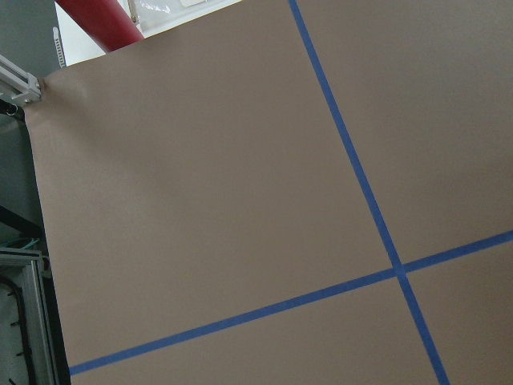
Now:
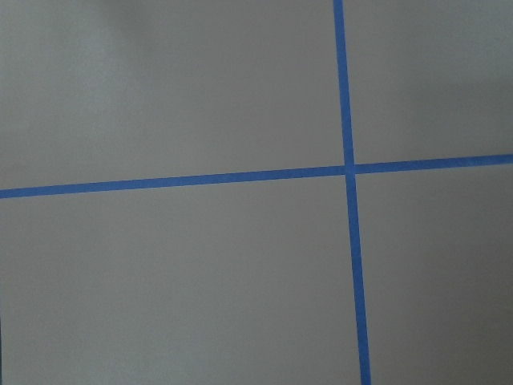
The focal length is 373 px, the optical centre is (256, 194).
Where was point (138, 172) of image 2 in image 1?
[202, 319]
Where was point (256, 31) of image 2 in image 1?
[278, 166]
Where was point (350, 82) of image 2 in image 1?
[374, 190]
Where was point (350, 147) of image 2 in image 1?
[393, 249]
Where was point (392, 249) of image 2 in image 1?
[464, 338]
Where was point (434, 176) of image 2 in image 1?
[480, 258]
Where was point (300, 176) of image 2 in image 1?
[355, 287]
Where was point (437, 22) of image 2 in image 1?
[434, 121]
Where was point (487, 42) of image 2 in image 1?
[485, 128]
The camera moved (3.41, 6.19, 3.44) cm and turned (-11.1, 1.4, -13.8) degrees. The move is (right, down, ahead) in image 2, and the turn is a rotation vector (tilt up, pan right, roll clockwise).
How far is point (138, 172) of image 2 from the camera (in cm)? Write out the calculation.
In image 1: (202, 319)
Lens distortion: small
Without the rotation = (202, 319) rotated by (11.1, -1.4, 13.8) degrees = (176, 227)
Shift in y = 227 - 172 = 55 px
Pixels from centre = 227 - 194 = 33 px
Depth = (focal length × move down - pixels from centre × move ahead) / shift = (373 × 6.19 - 33 × 3.44) / 55 = (2308.87 - 113.52) / 55 = 2195.35 / 55 = 39.9 cm
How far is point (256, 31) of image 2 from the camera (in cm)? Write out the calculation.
In image 1: (278, 166)
Lens distortion: small
Without the rotation = (278, 166) rotated by (11.1, -1.4, 13.8) degrees = (285, 97)
Shift in y = 97 - 31 = 66 px
Pixels from centre = 97 - 194 = -97 px
Depth = (focal length × move down - pixels from centre × move ahead) / shift = (373 × 6.19 - (-97) × 3.44) / 66 = (2308.87 - (-333.68)) / 66 = 2642.55 / 66 = 40.0 cm
